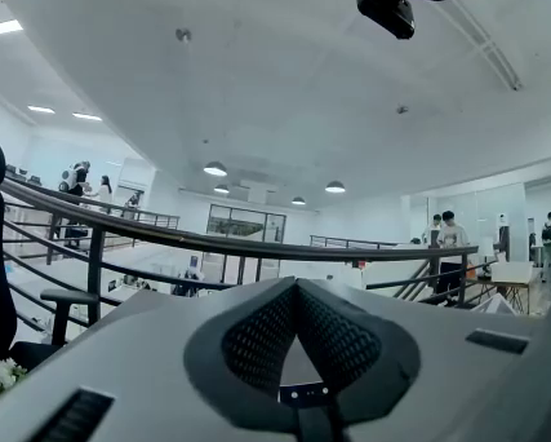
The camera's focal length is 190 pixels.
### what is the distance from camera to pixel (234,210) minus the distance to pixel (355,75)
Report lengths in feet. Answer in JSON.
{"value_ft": 15.2}

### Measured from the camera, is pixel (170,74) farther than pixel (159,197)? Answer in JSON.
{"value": false}

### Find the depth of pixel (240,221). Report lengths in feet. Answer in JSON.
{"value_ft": 22.7}

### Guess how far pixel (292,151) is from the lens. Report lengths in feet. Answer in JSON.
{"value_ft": 16.9}

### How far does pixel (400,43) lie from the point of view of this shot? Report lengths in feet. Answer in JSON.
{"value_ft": 5.0}

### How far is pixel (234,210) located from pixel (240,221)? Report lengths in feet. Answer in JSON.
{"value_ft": 1.5}

